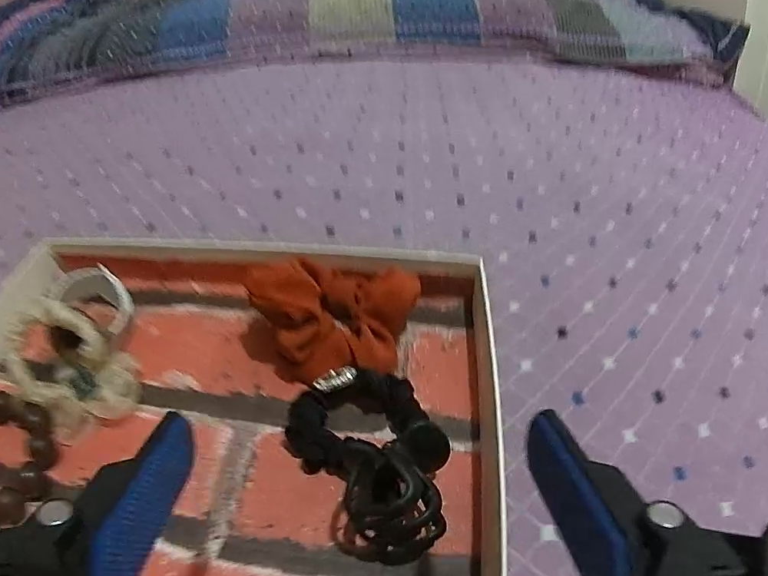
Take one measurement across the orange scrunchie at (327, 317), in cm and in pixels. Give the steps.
Physical span ≈ 7.8 cm
Edge pixels: (271, 325), (414, 306)
Span in the image = √((414 − 271)² + (325 − 306)²) = 144 px
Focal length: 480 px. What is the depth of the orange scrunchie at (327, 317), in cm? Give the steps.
Depth = focal length × physical span ÷ span in the image = 480 × 7.8 ÷ 144 = 26.0 cm
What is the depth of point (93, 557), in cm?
6.1
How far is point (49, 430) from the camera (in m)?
0.215
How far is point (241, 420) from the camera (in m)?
0.241
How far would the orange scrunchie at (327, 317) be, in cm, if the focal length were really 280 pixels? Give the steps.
Depth = focal length × physical span ÷ span in the image = 280 × 7.8 ÷ 144 = 15.2 cm
